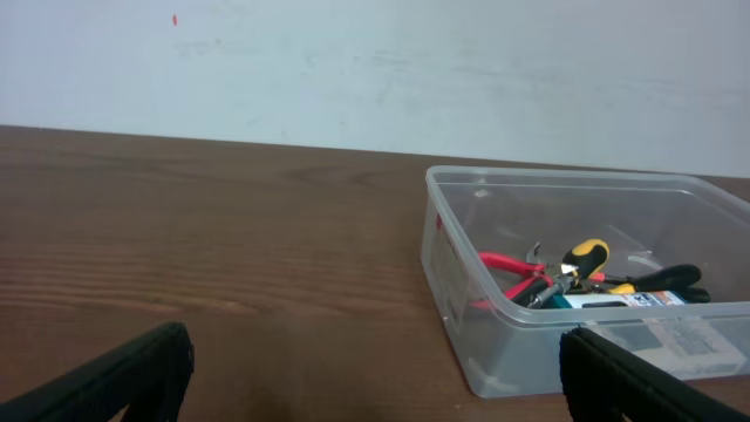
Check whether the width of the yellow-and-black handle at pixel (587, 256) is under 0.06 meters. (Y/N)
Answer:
Y
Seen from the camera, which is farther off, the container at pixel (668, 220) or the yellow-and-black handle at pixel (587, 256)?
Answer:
the container
